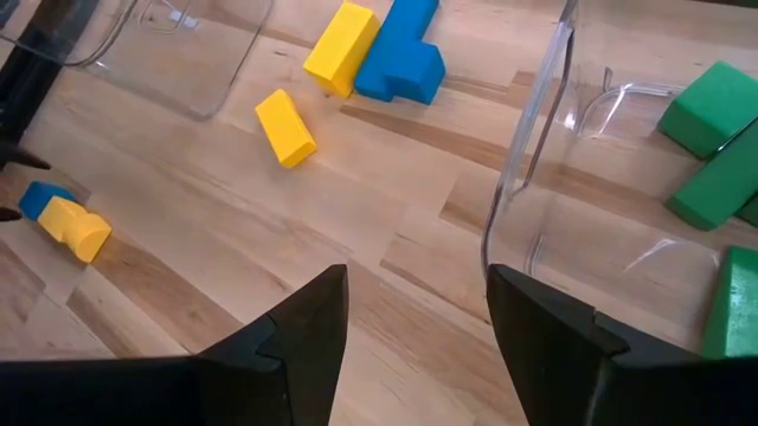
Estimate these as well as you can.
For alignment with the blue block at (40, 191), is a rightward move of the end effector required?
No
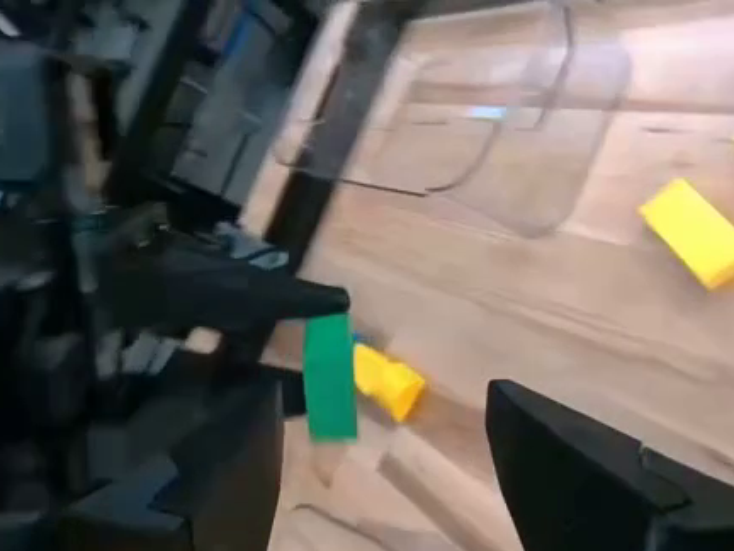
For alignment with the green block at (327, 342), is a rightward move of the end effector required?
No
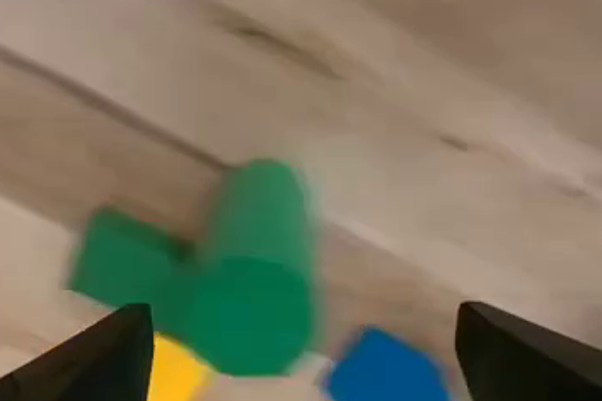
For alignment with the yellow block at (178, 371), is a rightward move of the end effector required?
No
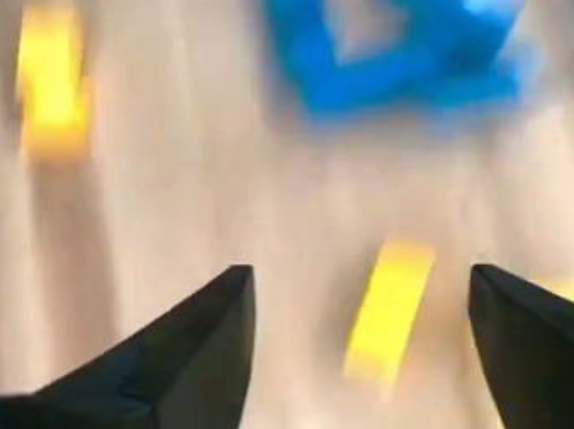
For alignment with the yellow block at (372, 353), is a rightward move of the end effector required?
Yes
